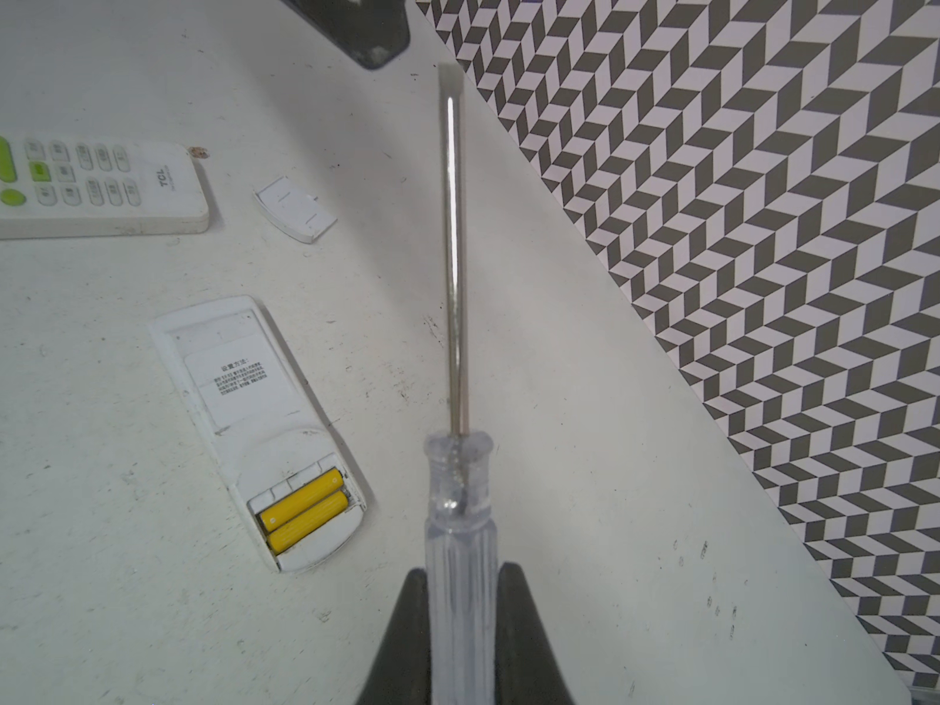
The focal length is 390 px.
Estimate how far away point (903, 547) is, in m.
0.41
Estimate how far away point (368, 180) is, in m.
0.35
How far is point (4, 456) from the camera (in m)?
0.17
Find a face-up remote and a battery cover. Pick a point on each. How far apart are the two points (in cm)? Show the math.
Face-up remote: at (30, 183), depth: about 20.6 cm
Battery cover: at (295, 207), depth: about 29.6 cm
Gap across the image: about 10.5 cm
Depth gap = 29.6 - 20.6 = 9.0 cm
Distance = sqrt(gap across the image^2 + depth gap^2) = sqrt(10.5^2 + 9.0^2) = 13.8 cm
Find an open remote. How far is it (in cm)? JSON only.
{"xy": [239, 377], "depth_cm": 21.6}
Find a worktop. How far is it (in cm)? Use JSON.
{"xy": [30, 456], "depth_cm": 17.1}
